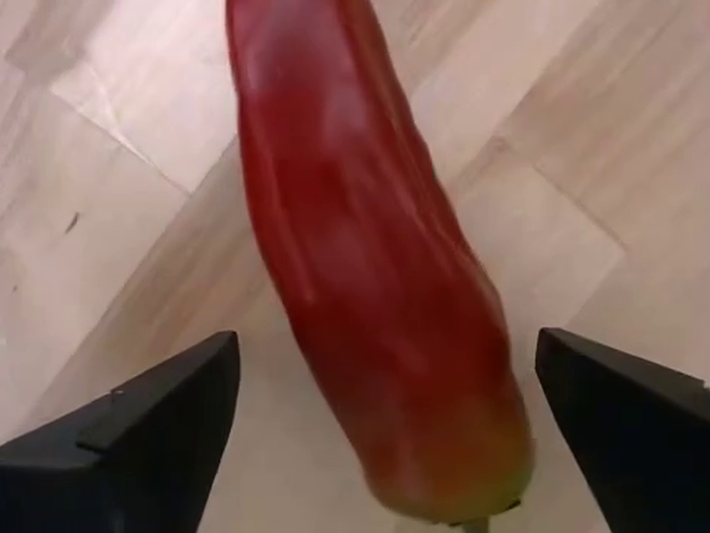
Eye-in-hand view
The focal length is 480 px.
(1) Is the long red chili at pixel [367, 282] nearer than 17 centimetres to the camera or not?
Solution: yes
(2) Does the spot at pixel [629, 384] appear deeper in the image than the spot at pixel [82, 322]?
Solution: no
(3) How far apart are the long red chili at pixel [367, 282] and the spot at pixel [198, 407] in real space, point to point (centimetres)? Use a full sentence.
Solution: The real-world distance between the long red chili at pixel [367, 282] and the spot at pixel [198, 407] is approximately 3.8 centimetres.
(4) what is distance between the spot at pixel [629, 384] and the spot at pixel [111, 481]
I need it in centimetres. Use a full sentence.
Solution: Taking depth into account, the spot at pixel [629, 384] and the spot at pixel [111, 481] are 7.7 centimetres apart.
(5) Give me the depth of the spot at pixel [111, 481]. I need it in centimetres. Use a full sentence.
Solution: Along the camera's viewing axis, the spot at pixel [111, 481] is 6.0 centimetres out.
